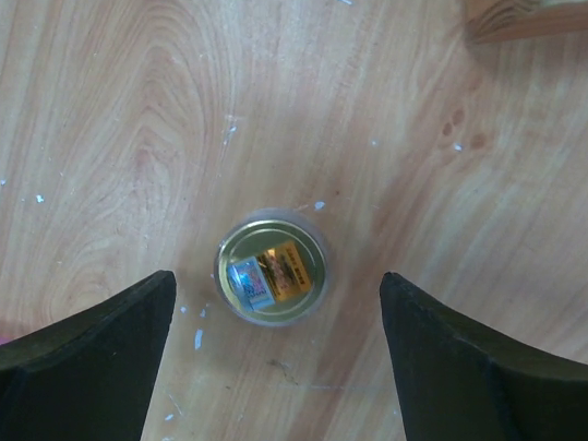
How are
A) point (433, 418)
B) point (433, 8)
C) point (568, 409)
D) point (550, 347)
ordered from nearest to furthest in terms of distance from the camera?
1. point (568, 409)
2. point (433, 418)
3. point (433, 8)
4. point (550, 347)

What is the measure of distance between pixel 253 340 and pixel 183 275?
3.7 centimetres

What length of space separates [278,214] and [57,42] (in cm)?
9.6

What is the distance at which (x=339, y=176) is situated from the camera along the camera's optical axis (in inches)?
5.88

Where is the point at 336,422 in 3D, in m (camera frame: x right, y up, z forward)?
(0.017, -0.082, 0.170)

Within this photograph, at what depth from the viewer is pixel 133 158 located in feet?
0.497

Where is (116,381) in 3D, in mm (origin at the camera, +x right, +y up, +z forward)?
(-43, -39, 101)

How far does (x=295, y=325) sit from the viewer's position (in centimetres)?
16.2

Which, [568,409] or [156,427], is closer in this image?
[568,409]

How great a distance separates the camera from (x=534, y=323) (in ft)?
0.516

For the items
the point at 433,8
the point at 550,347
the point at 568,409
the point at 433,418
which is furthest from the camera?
the point at 550,347

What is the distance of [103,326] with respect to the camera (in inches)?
3.75

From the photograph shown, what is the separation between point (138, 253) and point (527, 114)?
14.6 centimetres

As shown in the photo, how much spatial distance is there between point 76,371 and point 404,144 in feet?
0.383

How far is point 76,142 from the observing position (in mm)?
151

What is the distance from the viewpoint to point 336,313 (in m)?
0.160

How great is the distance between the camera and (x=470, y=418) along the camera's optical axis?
7.4 centimetres

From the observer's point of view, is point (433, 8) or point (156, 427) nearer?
point (433, 8)

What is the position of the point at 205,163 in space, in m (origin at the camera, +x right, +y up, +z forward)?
(-0.031, 0.020, 0.151)

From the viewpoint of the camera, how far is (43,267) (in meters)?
0.161

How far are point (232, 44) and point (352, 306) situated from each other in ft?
0.334
